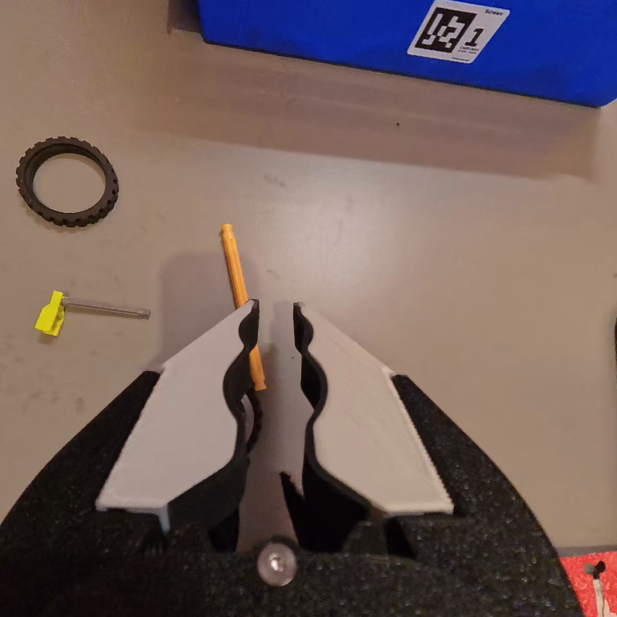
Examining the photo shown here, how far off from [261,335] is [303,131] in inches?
4.77

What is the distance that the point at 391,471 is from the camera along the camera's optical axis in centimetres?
6.8

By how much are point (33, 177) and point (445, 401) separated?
240 millimetres

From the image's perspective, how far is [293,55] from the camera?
0.717 ft

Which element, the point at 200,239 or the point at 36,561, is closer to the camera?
the point at 36,561

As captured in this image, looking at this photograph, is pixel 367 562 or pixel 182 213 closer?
pixel 367 562

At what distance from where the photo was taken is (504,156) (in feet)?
0.786

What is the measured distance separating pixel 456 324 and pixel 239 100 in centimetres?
17.6

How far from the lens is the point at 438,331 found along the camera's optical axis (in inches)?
7.86

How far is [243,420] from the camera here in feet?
0.491

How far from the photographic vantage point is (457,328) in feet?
0.665

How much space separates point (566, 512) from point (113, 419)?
0.769 ft

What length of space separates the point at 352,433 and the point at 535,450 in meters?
0.172

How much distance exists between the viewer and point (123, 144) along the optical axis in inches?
7.20

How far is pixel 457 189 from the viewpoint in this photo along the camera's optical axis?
22.6cm

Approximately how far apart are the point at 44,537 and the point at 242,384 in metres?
0.058

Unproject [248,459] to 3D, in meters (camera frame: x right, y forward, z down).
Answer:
(-0.030, 0.158, 0.073)

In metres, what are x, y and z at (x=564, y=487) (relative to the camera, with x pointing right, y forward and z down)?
(0.139, 0.194, 0.100)

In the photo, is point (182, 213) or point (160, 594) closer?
point (160, 594)

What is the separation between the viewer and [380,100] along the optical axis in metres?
0.228

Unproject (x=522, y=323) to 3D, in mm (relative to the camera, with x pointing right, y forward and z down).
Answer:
(123, 213, 11)
